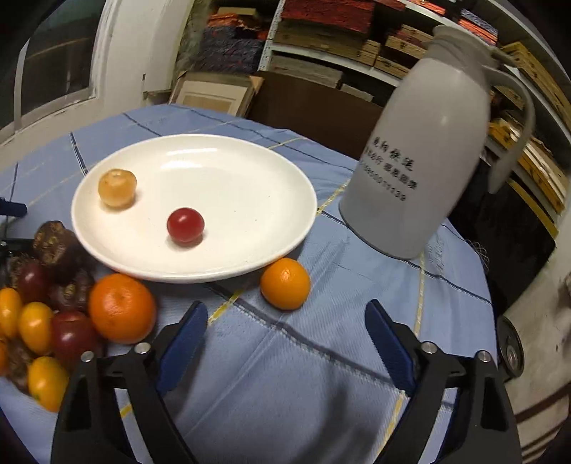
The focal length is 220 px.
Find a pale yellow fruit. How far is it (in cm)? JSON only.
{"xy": [117, 187], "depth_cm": 15.6}
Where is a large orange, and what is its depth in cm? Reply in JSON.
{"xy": [122, 307], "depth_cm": 9.3}
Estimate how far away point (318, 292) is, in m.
0.18
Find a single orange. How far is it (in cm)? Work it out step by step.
Position in the image: (284, 284)
Edge pixels: (270, 305), (301, 264)
Size in pixels = √((301 - 270)² + (305 - 264)²) = 51 px
Real size ≈ 3.6 cm
Distance from the camera = focal length · real size / size in pixels = 220 · 3.6 / 51 = 15.5 cm
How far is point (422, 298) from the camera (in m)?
0.21
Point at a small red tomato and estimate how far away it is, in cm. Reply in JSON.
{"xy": [186, 225], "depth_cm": 15.5}
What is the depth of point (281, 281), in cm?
14.8
